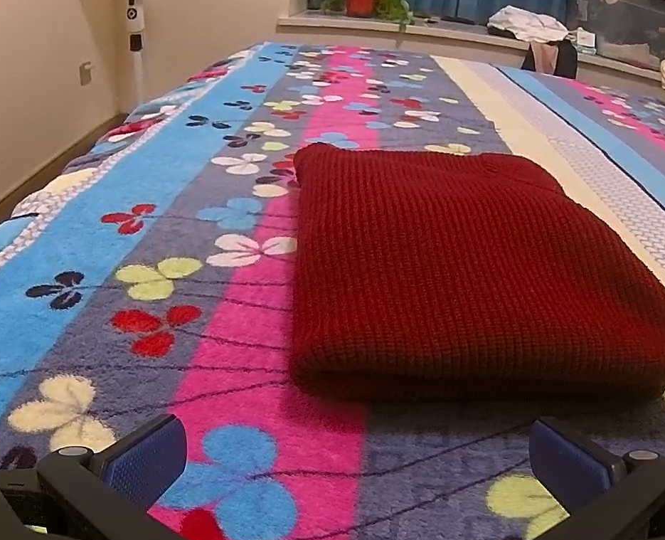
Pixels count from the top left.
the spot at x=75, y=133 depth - 195 centimeters
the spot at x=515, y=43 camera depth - 207 centimeters
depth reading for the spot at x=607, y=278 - 31 centimeters
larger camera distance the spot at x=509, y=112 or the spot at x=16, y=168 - the spot at x=16, y=168
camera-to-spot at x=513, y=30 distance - 213 centimeters
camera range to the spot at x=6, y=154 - 152 centimeters
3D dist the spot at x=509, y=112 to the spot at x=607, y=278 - 84 centimeters
